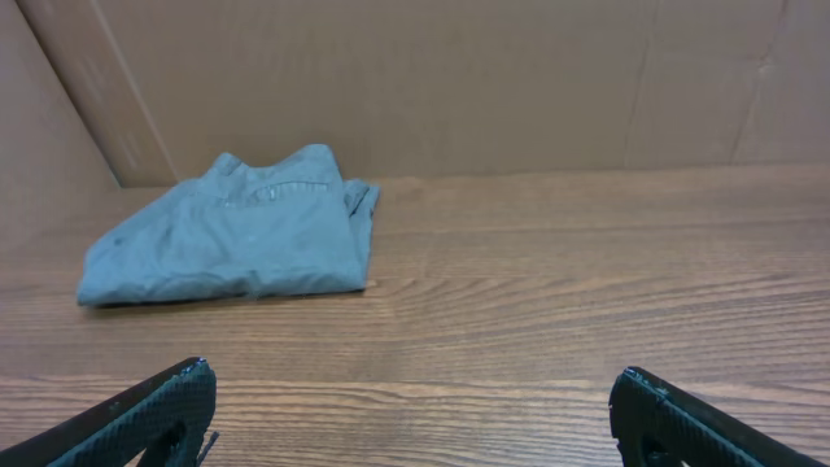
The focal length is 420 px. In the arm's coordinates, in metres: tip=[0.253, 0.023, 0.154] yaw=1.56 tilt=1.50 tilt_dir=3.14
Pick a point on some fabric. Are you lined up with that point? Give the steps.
Fabric: at (254, 232)
Where the gripper would land if it went straight down: below the image
Offset right in the image ~ -0.175 m
Offset up in the image ~ 0.313 m
Image right, in the arm's axes = (cos(yaw), sin(yaw)) = (cos(1.56), sin(1.56)) = (0.011, 1.000)
Image up, in the arm's axes = (-sin(yaw), cos(yaw)) = (-1.000, 0.011)
Move = offset right * image right + offset up * image up = -0.175 * (0.011, 1.000) + 0.313 * (-1.000, 0.011) = (-0.315, -0.172) m
Goal = tip + move = (0.253, 0.023) + (-0.315, -0.172) = (-0.062, -0.149) m
Length of the move = sqrt((-0.315)**2 + (-0.172)**2) = 0.359 m
Lined up (within 0.02 m)? 0.359 >= 0.02, so no
